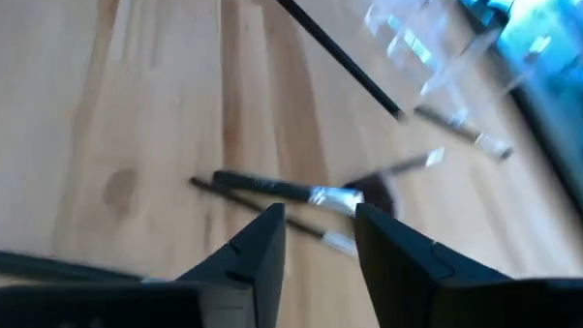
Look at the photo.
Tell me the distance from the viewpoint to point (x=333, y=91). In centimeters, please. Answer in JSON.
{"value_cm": 31.6}
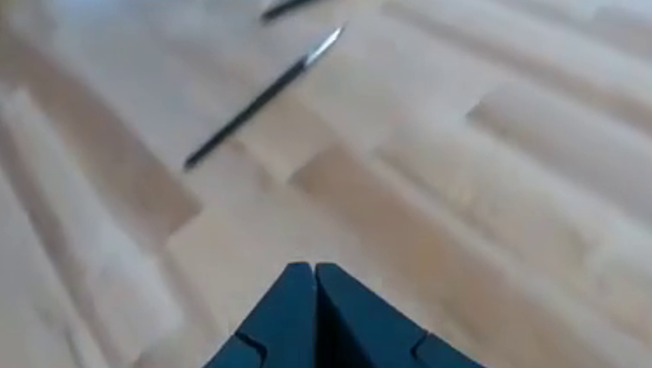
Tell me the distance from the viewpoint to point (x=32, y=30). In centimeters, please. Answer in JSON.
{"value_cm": 48.4}
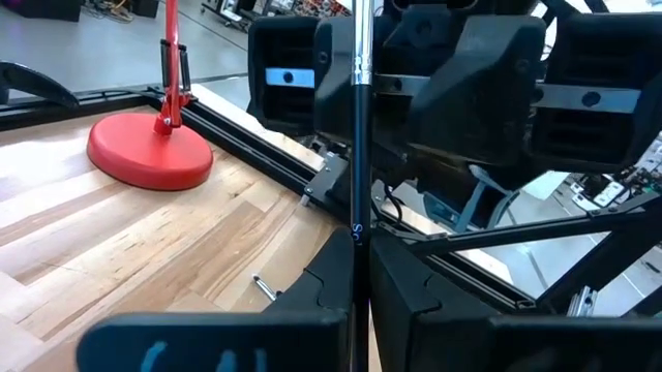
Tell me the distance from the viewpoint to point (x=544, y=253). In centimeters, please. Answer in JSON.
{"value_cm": 306.1}
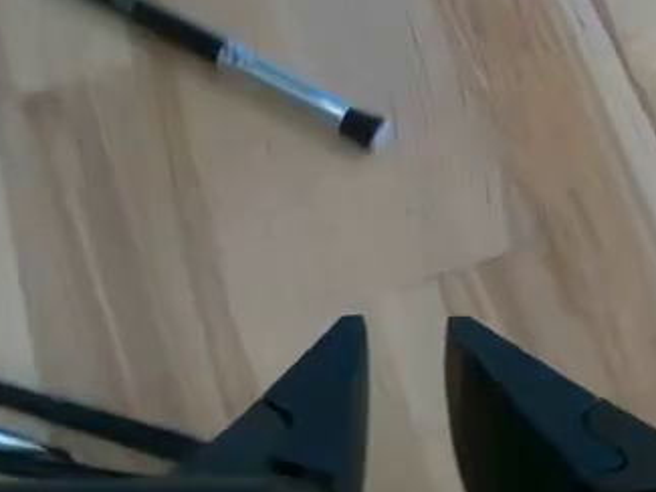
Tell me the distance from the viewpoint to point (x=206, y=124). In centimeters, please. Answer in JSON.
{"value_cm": 18.4}
